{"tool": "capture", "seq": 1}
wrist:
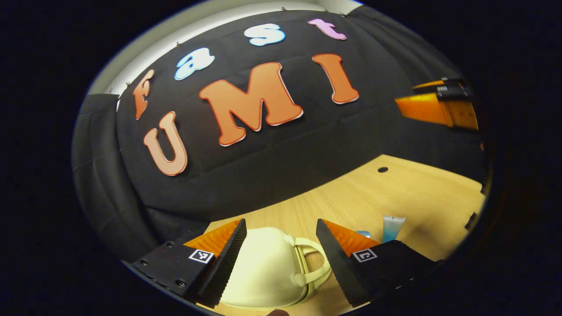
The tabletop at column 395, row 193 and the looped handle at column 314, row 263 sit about 39.9 cm from each other.
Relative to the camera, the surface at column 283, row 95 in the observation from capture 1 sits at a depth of 54.0 cm.
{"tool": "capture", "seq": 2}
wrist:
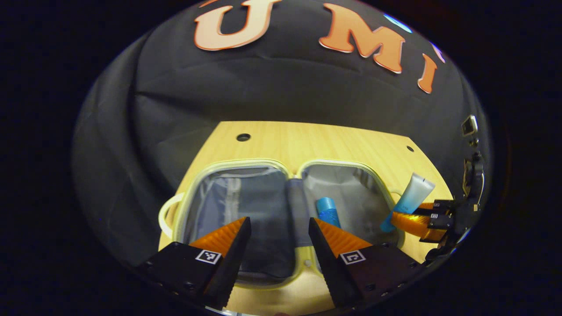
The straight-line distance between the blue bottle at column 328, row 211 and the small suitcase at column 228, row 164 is 27.3 cm.
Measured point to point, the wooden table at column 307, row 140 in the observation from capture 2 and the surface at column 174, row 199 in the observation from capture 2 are 52.5 cm apart.
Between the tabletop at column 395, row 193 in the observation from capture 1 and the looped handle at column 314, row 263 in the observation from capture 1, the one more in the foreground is the looped handle.
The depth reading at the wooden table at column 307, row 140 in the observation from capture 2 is 56.6 cm.
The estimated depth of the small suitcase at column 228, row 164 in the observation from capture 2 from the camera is 33.6 cm.
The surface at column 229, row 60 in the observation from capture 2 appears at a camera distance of 35.4 cm.
